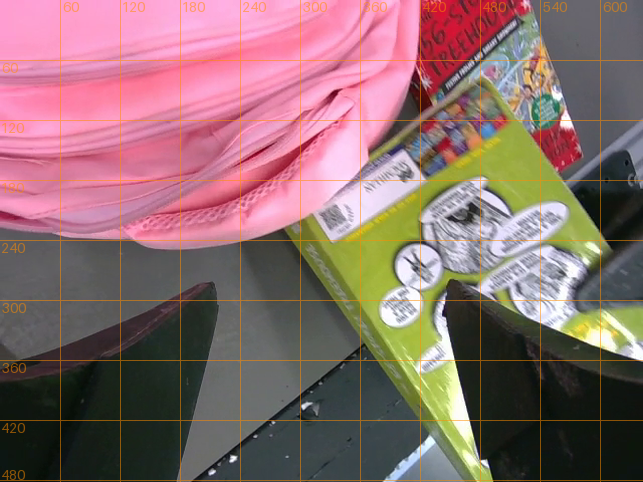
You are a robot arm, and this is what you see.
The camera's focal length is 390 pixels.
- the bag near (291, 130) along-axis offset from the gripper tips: 90 mm
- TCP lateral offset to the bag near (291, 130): 20 mm left
